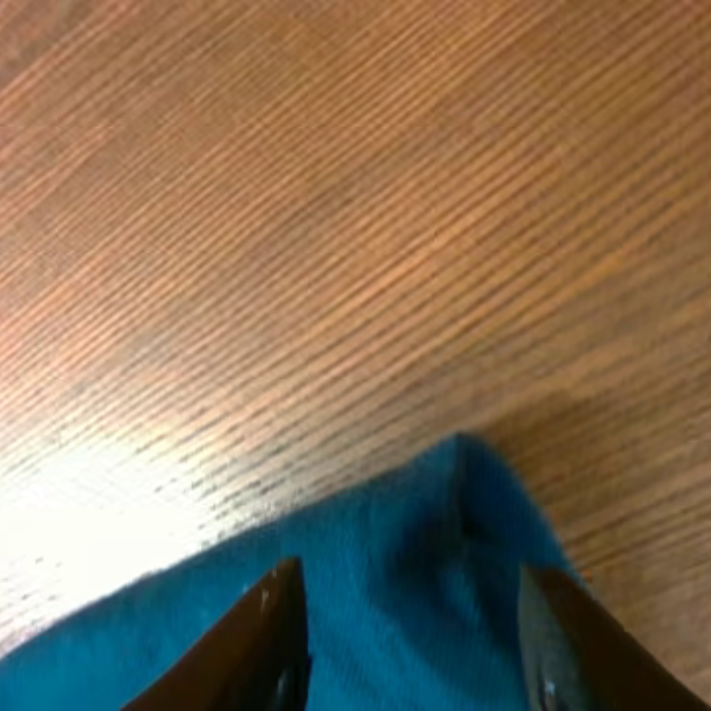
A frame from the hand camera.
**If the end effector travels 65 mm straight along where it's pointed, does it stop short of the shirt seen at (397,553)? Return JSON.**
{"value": false}

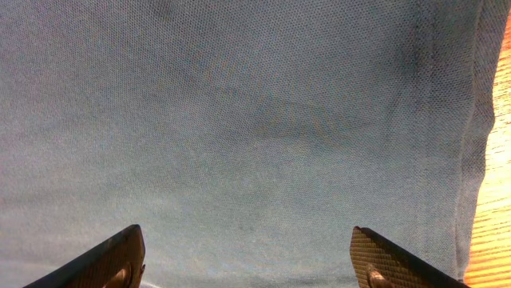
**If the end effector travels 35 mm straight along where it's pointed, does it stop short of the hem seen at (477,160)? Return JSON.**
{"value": true}

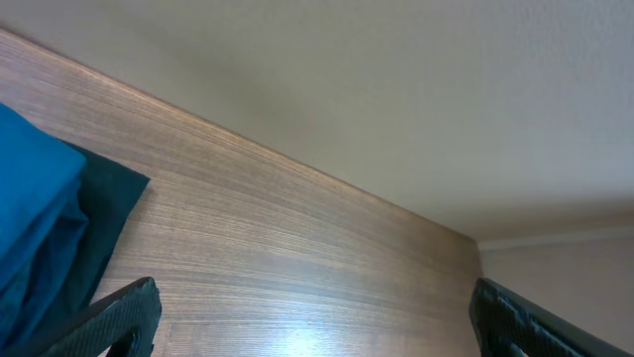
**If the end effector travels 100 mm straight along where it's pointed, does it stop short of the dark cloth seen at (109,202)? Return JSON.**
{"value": true}

